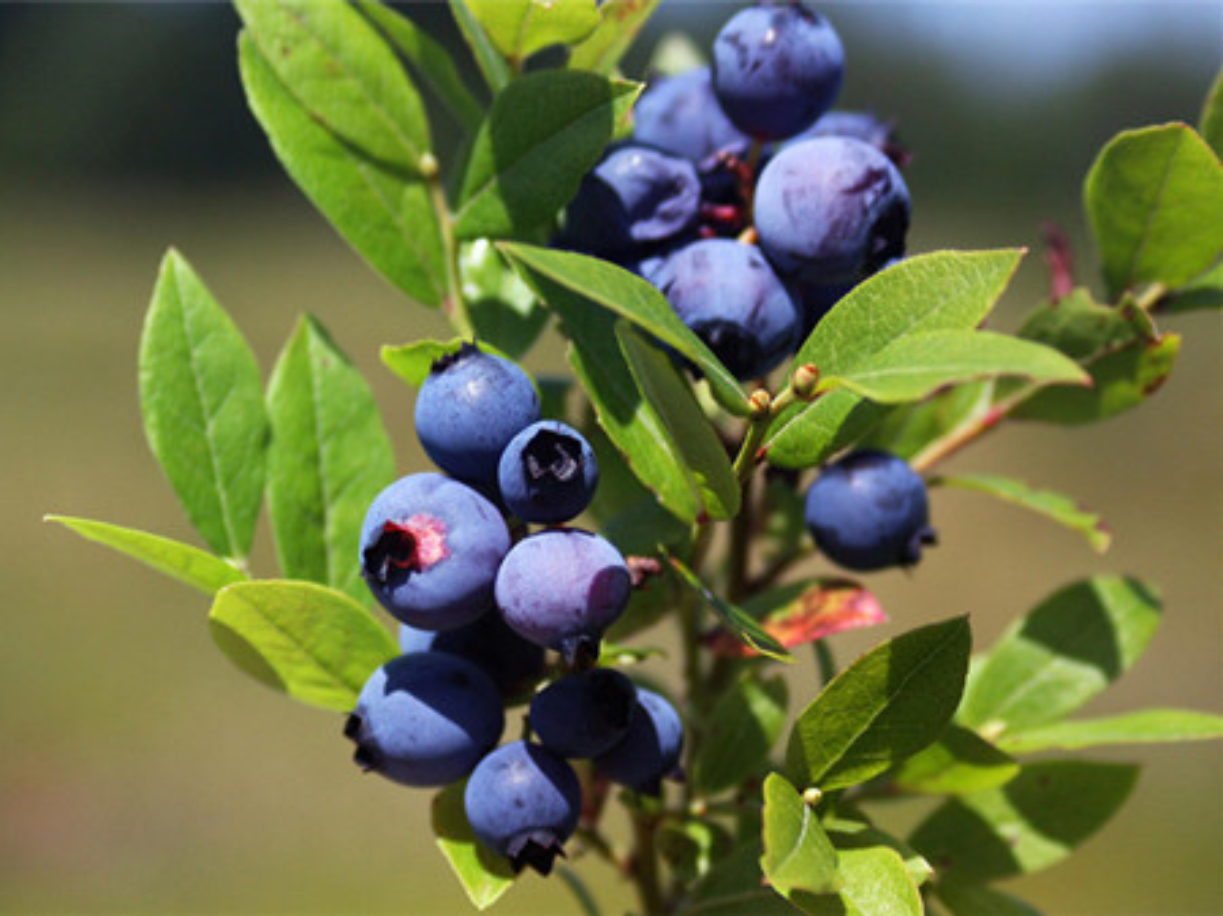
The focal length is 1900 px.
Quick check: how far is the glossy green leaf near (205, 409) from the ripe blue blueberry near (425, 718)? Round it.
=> Close to 4 cm.
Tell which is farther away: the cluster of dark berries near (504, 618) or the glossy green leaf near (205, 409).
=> The farther one is the glossy green leaf.
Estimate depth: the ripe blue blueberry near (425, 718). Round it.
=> Maybe 14 cm.
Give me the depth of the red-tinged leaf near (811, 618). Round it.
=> The depth is 16 cm.
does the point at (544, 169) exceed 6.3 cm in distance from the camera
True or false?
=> true
